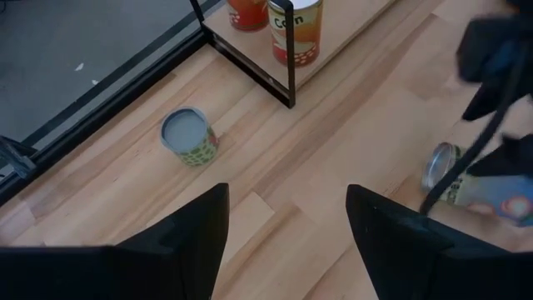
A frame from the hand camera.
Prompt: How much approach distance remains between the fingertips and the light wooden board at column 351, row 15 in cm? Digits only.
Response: 36.4

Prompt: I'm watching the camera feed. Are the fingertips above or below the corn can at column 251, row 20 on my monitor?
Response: Below.

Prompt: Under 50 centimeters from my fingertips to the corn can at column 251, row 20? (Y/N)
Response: Y.

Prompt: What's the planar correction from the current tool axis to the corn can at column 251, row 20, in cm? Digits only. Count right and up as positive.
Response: [-3.7, +10.4]

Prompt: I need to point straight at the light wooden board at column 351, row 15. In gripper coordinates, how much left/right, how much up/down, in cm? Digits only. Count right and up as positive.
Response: [+11.6, +11.3]

